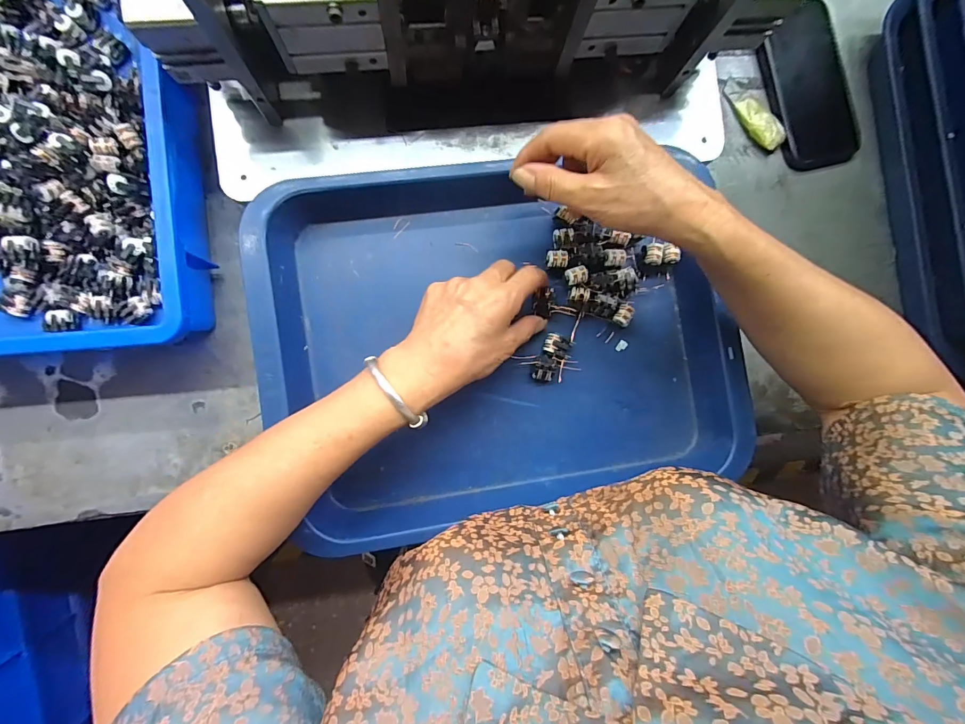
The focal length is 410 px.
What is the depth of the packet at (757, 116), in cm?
42.1
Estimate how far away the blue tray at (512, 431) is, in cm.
34.4
